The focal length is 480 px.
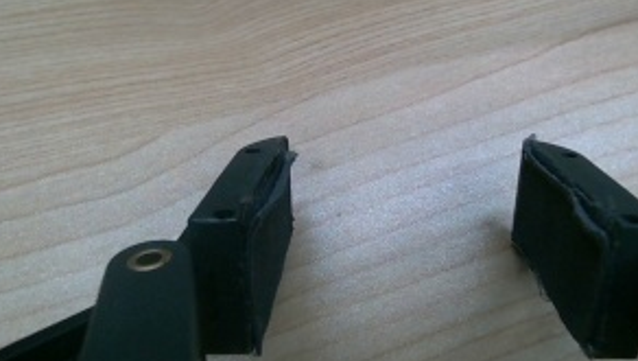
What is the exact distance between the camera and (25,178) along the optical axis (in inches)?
4.80

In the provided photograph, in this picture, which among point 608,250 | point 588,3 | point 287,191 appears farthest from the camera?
point 588,3

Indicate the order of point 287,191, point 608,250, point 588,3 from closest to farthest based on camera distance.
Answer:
point 608,250, point 287,191, point 588,3

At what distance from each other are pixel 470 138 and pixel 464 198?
0.017 meters

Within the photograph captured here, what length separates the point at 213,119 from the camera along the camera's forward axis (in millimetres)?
127

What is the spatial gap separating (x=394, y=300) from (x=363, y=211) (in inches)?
0.86

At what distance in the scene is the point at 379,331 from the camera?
0.100 m

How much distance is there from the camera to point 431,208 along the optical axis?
11.1 centimetres

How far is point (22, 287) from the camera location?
0.110m

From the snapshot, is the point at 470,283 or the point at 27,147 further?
the point at 27,147

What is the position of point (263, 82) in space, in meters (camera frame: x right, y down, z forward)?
(-0.015, -0.027, 0.131)

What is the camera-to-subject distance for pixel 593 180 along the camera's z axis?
7.4 centimetres

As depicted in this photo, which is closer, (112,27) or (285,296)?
(285,296)

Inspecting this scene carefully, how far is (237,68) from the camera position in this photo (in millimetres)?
134

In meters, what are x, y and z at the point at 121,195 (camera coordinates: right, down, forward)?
(-0.047, 0.003, 0.118)

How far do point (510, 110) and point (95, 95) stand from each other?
0.112 metres

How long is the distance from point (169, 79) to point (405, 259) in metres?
0.080

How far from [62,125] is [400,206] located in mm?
90

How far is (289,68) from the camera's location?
0.436 ft

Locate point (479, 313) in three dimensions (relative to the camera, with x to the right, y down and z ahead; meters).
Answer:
(0.034, 0.028, 0.100)

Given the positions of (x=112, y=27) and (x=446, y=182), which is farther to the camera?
(x=112, y=27)

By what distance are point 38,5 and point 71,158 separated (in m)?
0.060

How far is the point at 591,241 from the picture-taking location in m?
0.068
